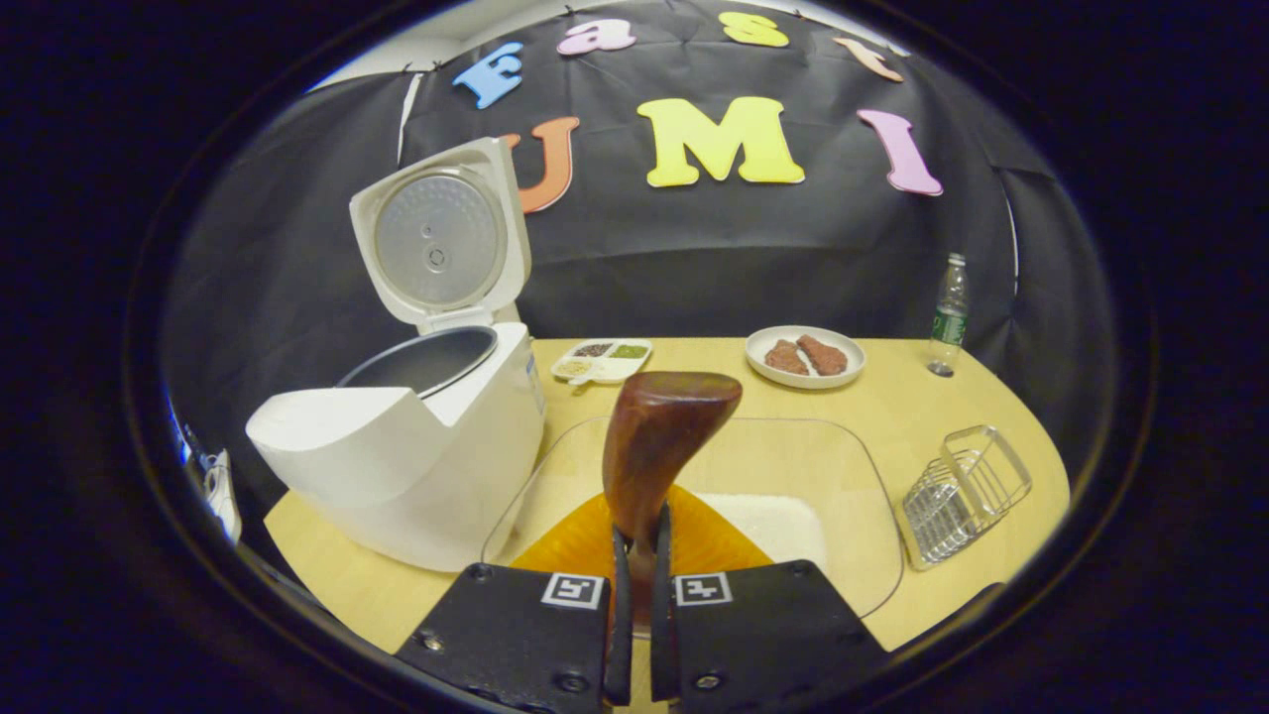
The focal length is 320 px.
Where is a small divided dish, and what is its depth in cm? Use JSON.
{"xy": [603, 359], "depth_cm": 54.9}
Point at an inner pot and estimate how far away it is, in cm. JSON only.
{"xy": [421, 359], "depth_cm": 31.1}
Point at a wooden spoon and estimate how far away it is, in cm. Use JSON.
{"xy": [659, 436], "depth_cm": 7.9}
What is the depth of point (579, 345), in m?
0.625
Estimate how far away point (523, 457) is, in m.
0.259
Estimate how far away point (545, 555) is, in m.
0.084
